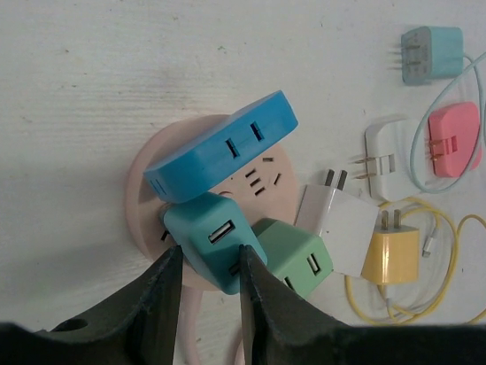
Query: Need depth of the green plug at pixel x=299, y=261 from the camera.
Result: 6.4 inches
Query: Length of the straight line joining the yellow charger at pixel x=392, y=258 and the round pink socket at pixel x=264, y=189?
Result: 5.3 inches
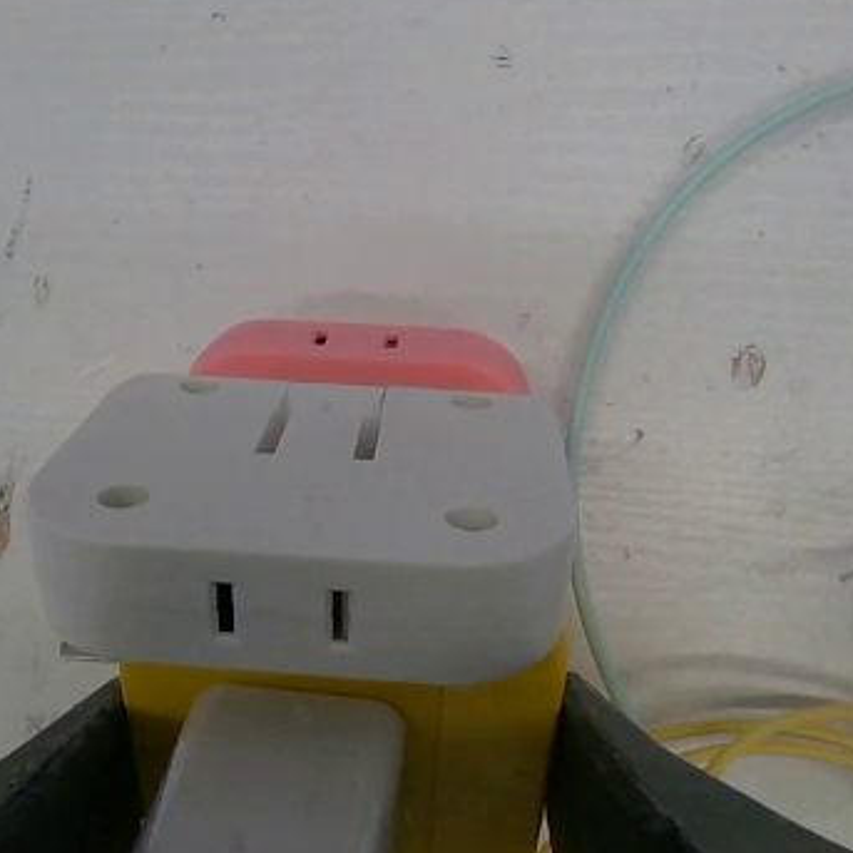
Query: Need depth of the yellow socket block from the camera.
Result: 5.0 inches
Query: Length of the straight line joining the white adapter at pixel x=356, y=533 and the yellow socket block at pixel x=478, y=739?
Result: 1.5 inches
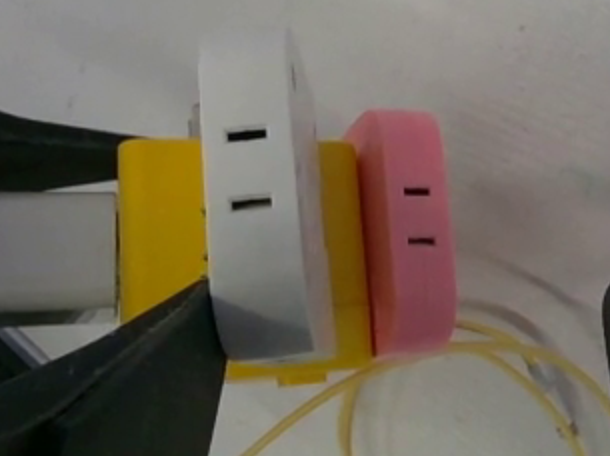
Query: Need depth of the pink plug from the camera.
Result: 7.3 inches
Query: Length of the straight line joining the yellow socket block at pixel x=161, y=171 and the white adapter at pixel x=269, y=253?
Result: 2.2 inches
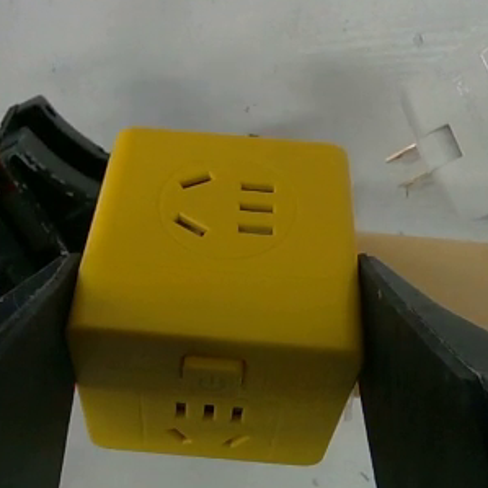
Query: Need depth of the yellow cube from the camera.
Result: 4.8 inches
